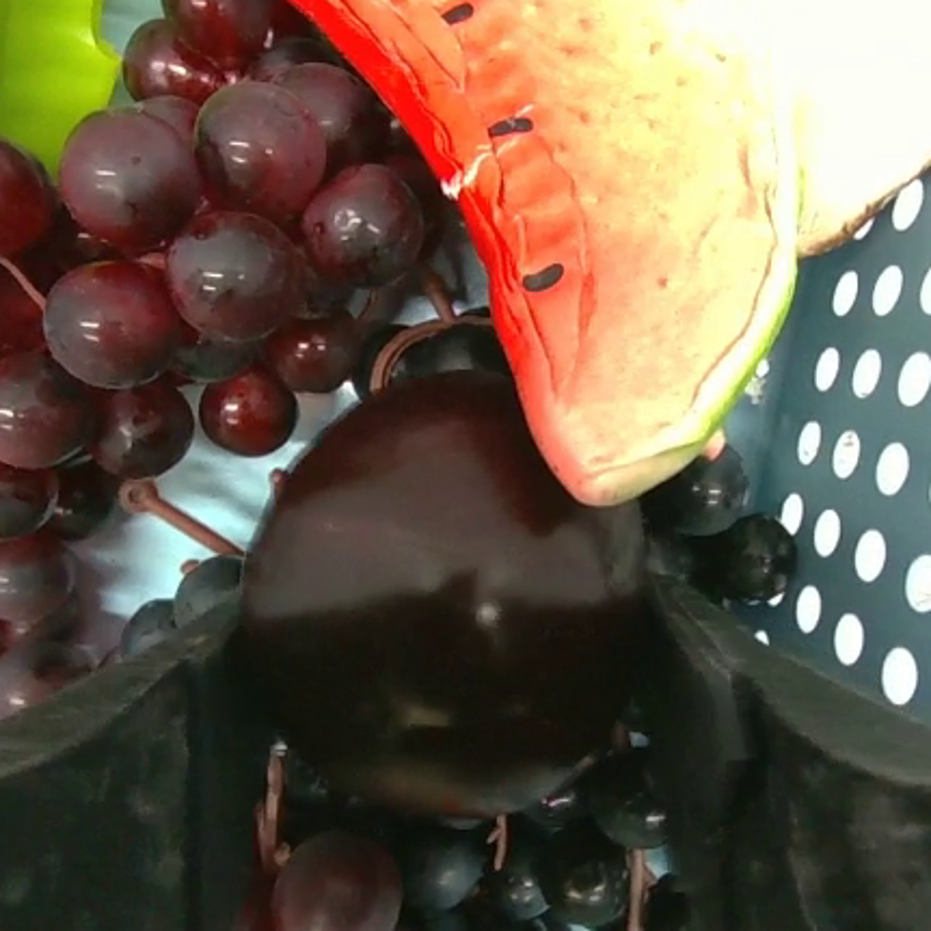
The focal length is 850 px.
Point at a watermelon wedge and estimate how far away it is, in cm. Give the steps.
Pixel: (597, 109)
Edges: (464, 217), (767, 37)
Size in the image = √((767 - 464)² + (217 - 37)²) = 352 px
Real size ≈ 4.8 cm
Distance = focal length · real size / size in the image = 850 · 4.8 / 352 = 11.6 cm
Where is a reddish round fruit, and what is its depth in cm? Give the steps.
Pixel: (247, 415)
Edges: (206, 431), (295, 398)
Size in the image = √((295 - 206)² + (431 - 398)²) = 95 px
Real size ≈ 1.7 cm
Distance = focal length · real size / size in the image = 850 · 1.7 / 95 = 15.2 cm
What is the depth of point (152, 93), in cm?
15.2
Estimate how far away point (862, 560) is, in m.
0.14
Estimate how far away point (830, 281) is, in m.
0.17
